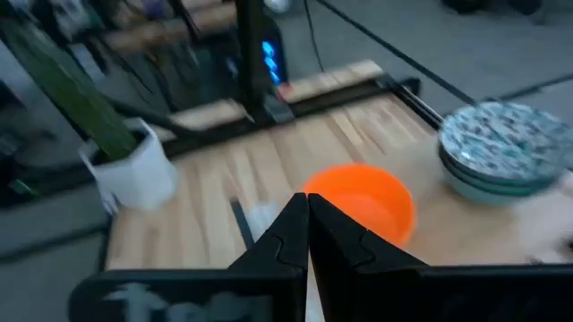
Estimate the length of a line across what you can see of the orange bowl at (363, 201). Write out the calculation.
True size ≈ 11.2 cm
Edge pixels: (325, 170), (415, 222)
Apparent size = sqrt((415 - 325)^2 + (222 - 170)^2) = 104 px
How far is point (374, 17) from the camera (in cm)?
307.7
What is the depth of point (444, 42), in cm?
252.6
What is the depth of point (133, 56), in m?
1.585
